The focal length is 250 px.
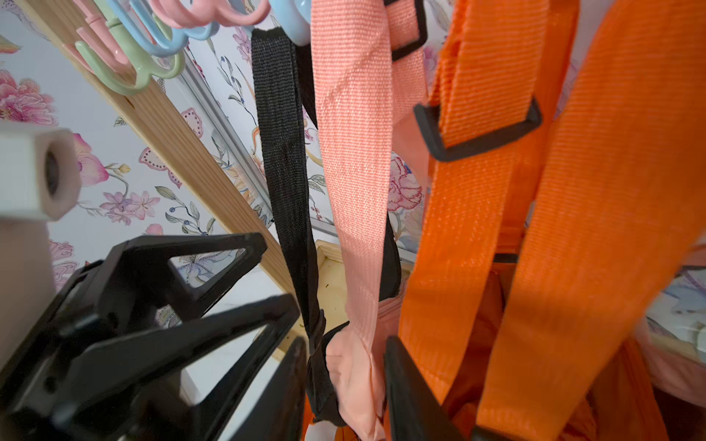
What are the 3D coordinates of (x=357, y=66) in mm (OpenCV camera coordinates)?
(5, -59, 107)

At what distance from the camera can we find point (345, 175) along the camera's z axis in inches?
5.27

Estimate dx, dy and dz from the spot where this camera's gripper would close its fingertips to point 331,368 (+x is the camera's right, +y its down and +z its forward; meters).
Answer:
(-0.014, 0.092, 0.147)

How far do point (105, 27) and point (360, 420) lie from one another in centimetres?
38.3

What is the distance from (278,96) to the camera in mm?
140

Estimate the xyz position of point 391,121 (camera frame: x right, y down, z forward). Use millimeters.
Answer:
(22, -39, 116)

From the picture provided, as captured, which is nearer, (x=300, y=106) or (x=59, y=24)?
(x=300, y=106)

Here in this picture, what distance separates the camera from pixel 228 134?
25.85 inches

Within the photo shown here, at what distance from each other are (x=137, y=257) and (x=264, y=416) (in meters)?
0.132

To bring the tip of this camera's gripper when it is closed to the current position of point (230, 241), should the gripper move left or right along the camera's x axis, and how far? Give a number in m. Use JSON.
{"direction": "left", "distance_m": 0.078}

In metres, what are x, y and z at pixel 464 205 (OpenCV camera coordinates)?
(0.045, -0.002, 0.092)

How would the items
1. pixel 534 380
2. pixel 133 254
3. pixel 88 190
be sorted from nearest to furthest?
pixel 534 380
pixel 133 254
pixel 88 190

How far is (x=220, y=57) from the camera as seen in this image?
0.508 metres

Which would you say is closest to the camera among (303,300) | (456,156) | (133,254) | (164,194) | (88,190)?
(456,156)

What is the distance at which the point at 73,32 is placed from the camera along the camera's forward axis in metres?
0.204

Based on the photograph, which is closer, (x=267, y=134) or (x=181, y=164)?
(x=267, y=134)

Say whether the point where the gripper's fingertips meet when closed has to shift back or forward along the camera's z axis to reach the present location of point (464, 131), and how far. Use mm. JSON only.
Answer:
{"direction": "back", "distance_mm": 20}

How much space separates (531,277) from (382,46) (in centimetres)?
10.8

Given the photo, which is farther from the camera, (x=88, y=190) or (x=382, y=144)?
(x=88, y=190)

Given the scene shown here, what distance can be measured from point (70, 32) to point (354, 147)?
0.268 m

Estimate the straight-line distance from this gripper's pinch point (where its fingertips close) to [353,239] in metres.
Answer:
0.068

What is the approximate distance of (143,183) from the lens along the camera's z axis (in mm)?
562

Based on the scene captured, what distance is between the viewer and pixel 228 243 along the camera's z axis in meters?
0.166

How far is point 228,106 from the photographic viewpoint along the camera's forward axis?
60.6cm

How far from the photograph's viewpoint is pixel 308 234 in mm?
168

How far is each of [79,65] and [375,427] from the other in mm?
404

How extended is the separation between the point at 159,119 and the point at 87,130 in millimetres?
371
